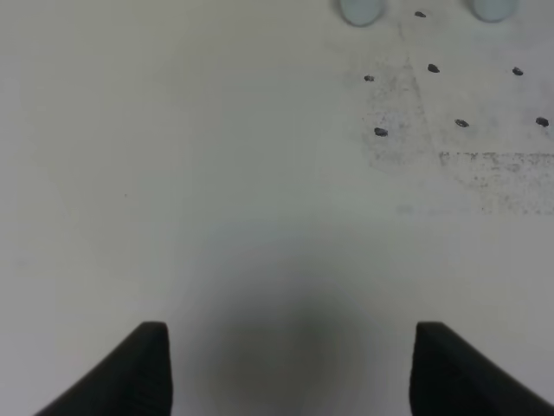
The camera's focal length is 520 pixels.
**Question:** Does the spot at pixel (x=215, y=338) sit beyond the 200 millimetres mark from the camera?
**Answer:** yes

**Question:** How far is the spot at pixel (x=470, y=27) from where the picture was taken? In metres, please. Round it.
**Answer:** 0.51 metres

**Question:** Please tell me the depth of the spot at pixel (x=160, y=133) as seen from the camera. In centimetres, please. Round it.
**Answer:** 43 centimetres

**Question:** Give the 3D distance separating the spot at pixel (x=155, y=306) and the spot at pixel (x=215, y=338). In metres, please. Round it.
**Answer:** 0.05 metres

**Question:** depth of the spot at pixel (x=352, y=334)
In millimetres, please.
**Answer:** 350 millimetres

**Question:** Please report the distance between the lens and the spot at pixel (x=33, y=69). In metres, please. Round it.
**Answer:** 0.46 metres

